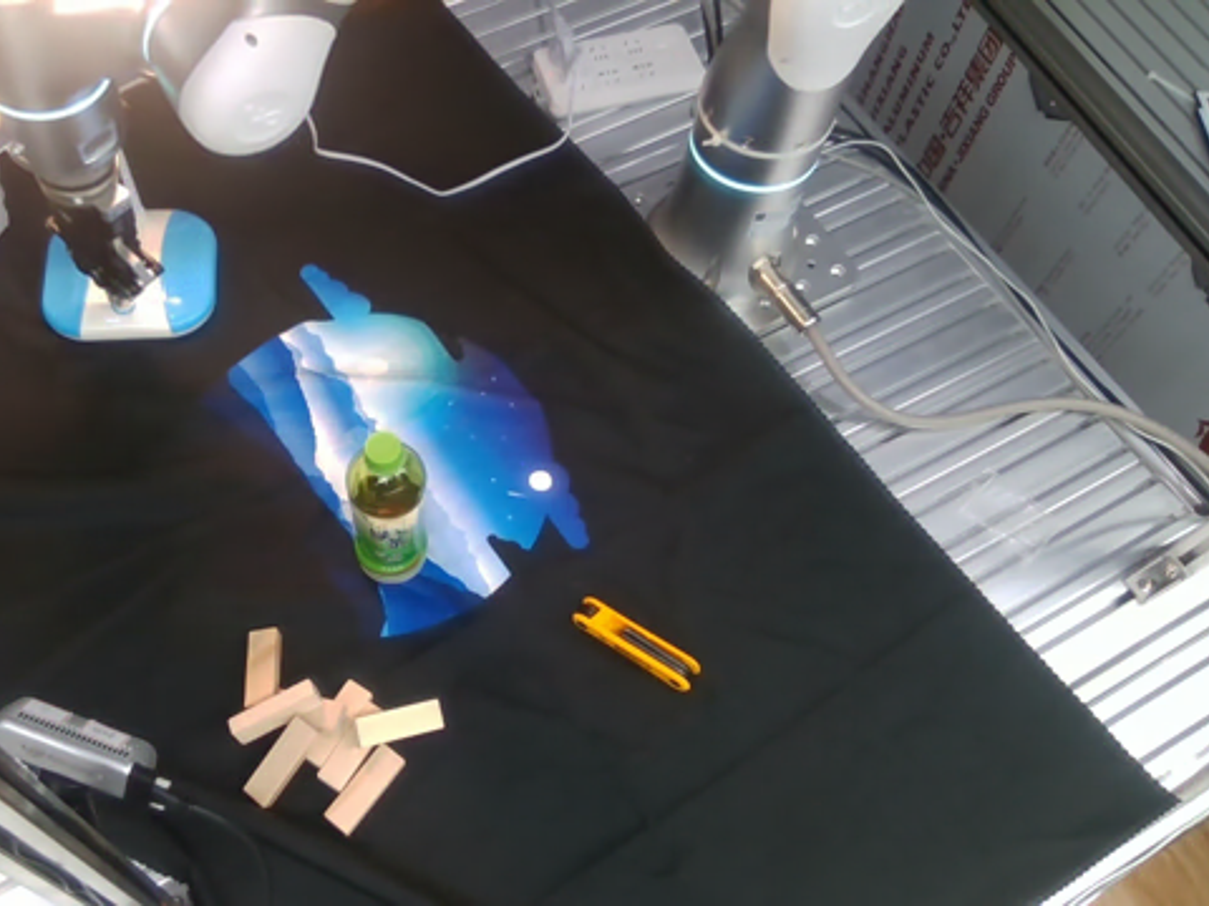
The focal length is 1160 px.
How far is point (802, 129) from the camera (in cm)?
101.9
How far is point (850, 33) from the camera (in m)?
0.92
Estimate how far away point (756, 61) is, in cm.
96.8
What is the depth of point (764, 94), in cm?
98.7
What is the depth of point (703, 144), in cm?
108.1
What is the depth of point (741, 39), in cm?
97.5
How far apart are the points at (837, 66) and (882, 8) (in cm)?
5.9
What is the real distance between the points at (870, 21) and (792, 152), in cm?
14.5
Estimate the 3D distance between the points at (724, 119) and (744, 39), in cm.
8.2
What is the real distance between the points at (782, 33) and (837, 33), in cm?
4.4
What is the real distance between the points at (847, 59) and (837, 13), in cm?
6.6
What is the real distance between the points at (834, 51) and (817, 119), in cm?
8.4
